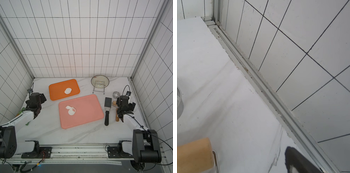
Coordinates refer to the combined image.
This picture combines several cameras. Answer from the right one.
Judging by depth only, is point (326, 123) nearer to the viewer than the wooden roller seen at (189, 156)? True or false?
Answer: False.
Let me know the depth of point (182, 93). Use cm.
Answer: 21.3 cm.
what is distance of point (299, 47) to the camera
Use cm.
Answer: 28.9 cm.
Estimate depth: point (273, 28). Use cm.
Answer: 31.6 cm.
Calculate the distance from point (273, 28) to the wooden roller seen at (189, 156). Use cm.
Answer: 30.7 cm.
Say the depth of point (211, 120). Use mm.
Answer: 208 mm.
